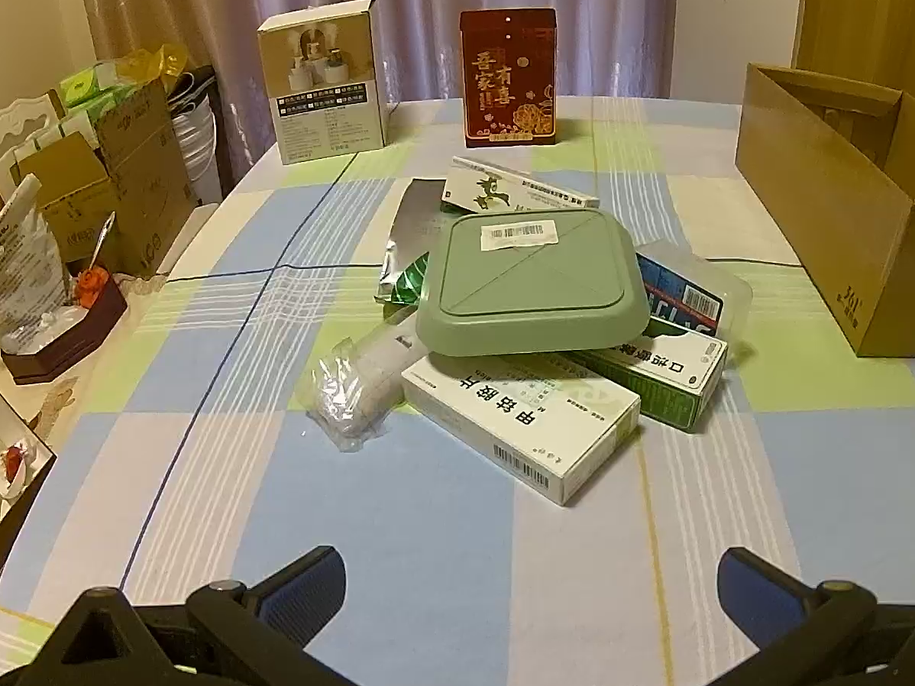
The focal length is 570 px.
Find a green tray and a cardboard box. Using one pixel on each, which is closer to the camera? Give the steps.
Green tray: pixel (575, 292), depth ≈ 31.5 cm
Cardboard box: pixel (324, 82), depth ≈ 55.4 cm
Compare the depths: 31.5 < 55.4
Closer: green tray
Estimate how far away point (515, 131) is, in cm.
60.8
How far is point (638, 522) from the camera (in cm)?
28.6
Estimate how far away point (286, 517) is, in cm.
29.0
